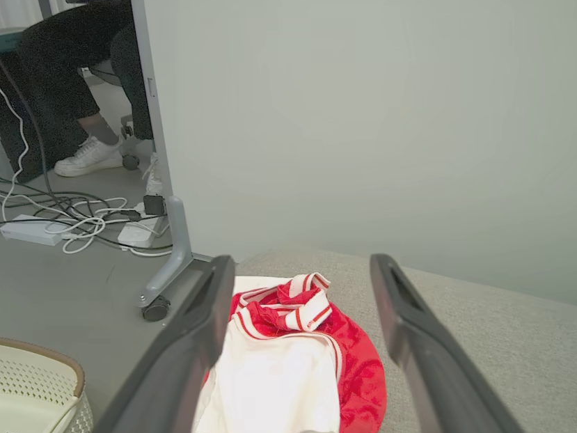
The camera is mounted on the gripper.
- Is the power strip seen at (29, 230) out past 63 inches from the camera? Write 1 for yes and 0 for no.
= 0
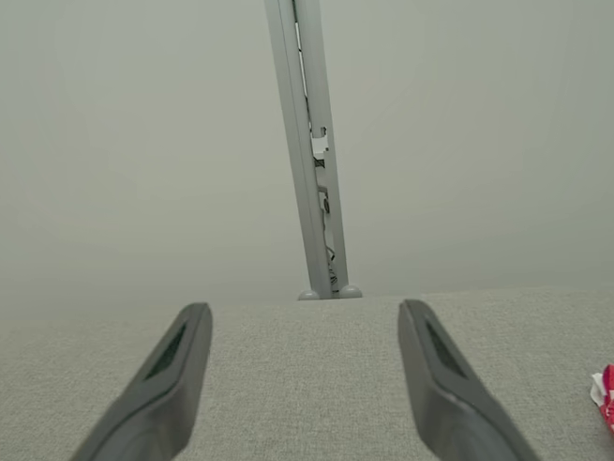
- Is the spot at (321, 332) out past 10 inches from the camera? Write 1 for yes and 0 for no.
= 1
